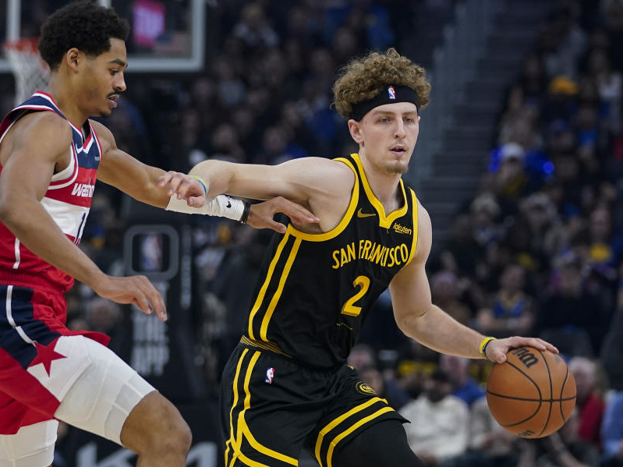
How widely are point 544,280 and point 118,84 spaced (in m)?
14.9

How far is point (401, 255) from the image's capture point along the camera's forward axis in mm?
9379

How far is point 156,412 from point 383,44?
81.9 ft

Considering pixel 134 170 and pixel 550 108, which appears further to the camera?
pixel 550 108

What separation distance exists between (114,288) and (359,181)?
2.12 m

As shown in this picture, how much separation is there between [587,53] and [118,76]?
20.3m

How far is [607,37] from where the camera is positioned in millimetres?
27986

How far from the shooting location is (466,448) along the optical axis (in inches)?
692

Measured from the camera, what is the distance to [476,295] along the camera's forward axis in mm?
22546

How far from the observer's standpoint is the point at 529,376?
9.46 meters

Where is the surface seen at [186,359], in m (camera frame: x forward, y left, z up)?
(16.98, 1.00, -1.00)

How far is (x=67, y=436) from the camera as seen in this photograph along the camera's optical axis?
18.1 meters

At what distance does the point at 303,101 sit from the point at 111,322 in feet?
33.4

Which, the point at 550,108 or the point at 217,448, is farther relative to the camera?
the point at 550,108

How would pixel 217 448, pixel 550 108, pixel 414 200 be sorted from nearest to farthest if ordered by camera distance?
pixel 414 200
pixel 217 448
pixel 550 108

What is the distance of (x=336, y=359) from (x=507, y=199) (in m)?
16.3

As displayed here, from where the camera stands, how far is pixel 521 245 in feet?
76.8

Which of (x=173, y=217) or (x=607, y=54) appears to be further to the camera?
(x=607, y=54)

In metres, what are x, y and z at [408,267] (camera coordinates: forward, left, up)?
(9.75, -0.45, -0.16)

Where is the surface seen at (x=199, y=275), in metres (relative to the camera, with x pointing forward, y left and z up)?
(20.26, 1.07, -0.40)

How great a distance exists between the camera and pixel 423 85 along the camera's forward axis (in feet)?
31.7

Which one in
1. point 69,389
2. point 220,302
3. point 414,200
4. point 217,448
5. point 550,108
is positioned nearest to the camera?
point 69,389

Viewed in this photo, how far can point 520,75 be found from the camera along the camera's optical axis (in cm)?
2945
